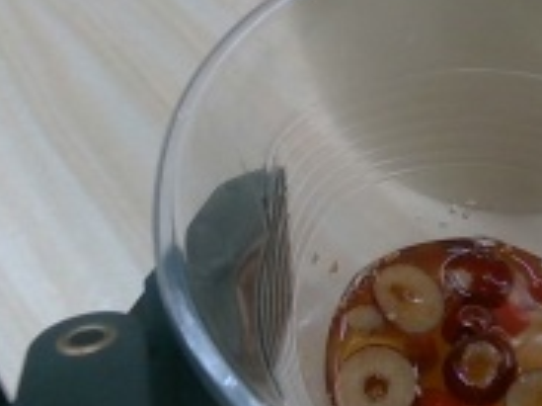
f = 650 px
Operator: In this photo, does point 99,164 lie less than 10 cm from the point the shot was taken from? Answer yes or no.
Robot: no
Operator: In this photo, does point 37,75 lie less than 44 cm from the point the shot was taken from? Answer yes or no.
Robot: yes
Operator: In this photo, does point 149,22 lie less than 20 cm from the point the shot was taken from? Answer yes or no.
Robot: no
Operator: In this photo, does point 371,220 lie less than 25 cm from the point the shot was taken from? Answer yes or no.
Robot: yes
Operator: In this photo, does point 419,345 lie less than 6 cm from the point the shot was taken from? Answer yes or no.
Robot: no
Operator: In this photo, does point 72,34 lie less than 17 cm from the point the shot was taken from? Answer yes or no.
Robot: no
